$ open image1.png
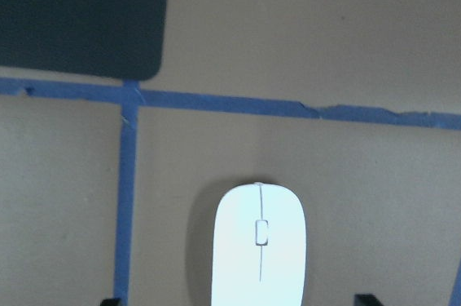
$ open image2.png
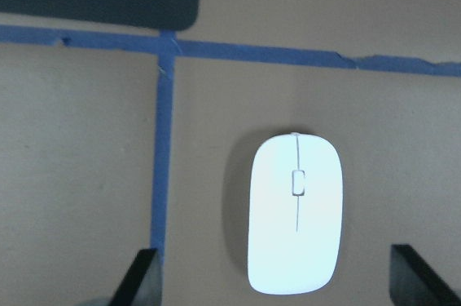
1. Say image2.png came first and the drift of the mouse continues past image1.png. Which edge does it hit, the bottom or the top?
The bottom.
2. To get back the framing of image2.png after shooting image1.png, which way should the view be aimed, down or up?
Down.
